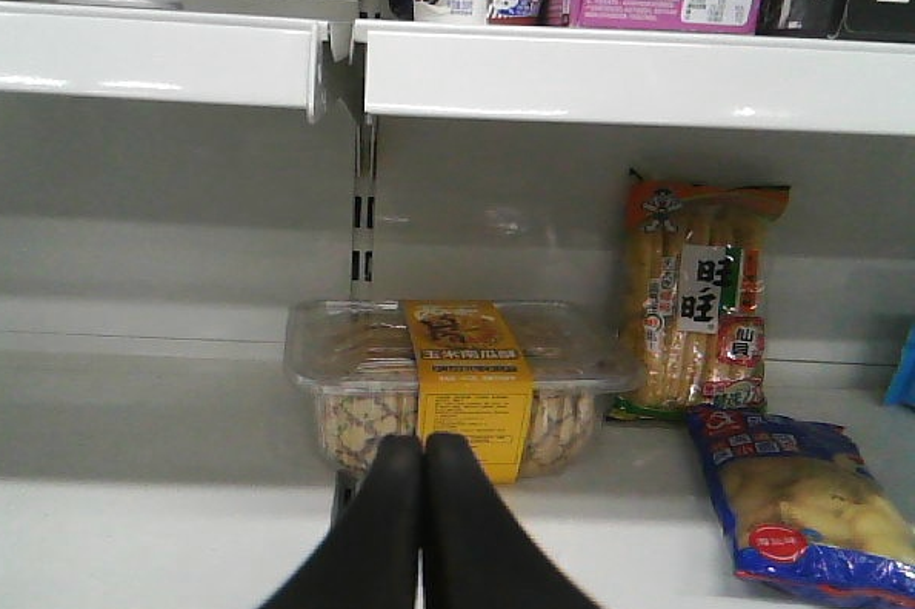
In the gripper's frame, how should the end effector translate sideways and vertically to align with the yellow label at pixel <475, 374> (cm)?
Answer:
right by 3.5cm, down by 14.4cm
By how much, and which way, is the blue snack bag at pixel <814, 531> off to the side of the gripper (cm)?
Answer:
right by 22.1cm
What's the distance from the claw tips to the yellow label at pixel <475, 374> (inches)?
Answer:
14.1in
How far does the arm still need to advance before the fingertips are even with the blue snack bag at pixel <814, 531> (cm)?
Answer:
25.3cm
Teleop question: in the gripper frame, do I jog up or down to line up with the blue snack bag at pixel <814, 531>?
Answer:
down
